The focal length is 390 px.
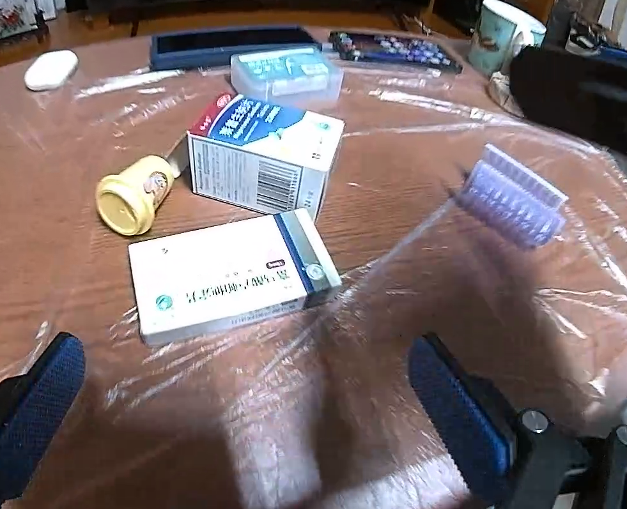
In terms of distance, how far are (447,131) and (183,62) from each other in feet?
0.748

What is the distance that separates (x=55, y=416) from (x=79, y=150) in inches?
8.26

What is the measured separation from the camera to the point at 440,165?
0.270 meters

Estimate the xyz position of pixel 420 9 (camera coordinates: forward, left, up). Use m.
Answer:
(1.255, -0.448, 0.911)

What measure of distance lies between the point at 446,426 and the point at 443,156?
230mm

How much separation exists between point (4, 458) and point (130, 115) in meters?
0.260

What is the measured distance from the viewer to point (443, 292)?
20.6 centimetres

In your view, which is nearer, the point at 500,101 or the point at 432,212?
the point at 432,212

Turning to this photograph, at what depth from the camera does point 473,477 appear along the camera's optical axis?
71 mm

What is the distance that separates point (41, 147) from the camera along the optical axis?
0.222 meters

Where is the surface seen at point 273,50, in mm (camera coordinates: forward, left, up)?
(307, 30, 177)

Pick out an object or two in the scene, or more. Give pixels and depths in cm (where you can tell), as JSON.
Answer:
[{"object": "plastic-covered wooden table", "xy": [6, 224], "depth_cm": 18.0}, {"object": "clear plastic case", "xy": [287, 74]}, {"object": "purple ridged vial strip", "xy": [510, 198], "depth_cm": 22.6}, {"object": "tipped yellow bottle", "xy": [135, 195], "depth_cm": 17.3}, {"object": "dark tablet", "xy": [232, 45], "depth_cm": 30.6}, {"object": "flat white medicine box", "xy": [229, 275], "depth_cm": 17.1}]

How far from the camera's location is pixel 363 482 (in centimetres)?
14.3

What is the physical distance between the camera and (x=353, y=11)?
1.241 m

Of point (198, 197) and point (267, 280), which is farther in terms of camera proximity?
point (198, 197)

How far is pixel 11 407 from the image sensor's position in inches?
2.34

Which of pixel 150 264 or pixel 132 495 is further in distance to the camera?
pixel 150 264

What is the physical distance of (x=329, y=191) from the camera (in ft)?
0.771
